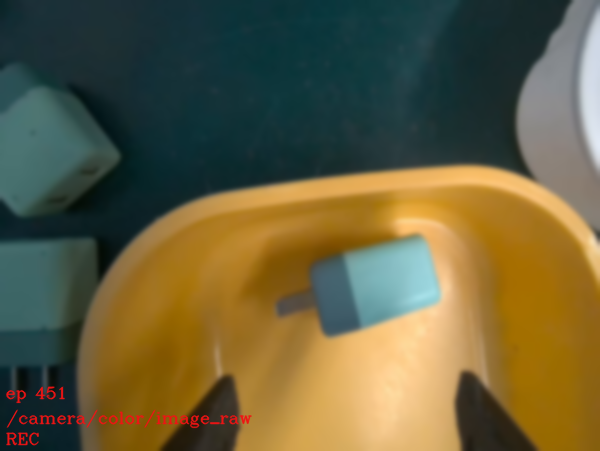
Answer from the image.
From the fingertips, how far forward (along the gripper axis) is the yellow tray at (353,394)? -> around 4.0 cm
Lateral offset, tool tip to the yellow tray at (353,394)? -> 0.3 cm right
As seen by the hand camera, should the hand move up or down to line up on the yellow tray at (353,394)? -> down
